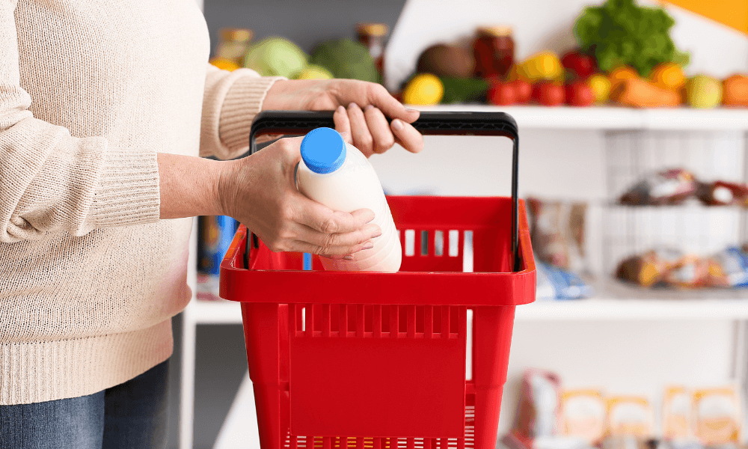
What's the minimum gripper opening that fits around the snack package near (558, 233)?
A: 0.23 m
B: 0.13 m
B
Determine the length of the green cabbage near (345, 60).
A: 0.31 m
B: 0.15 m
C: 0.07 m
B
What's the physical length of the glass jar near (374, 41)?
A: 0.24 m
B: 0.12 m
B
